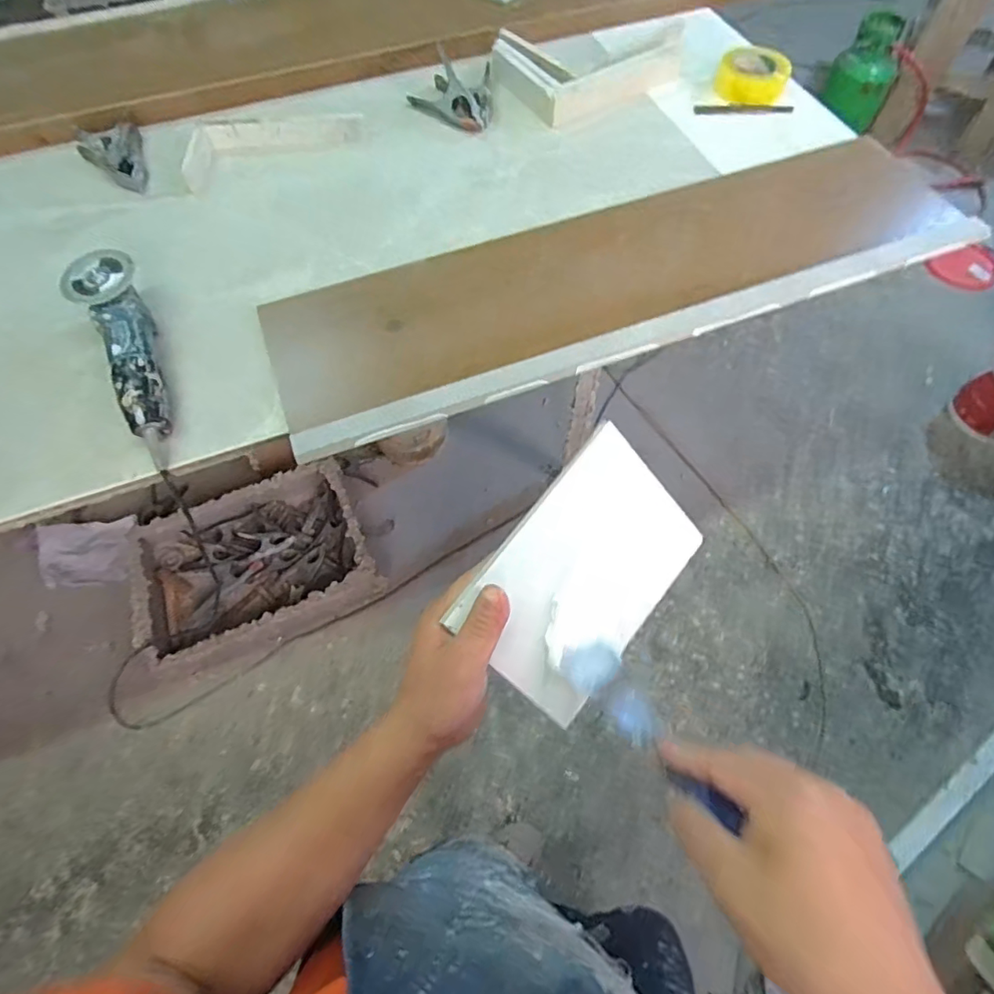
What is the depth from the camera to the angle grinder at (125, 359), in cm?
74.7
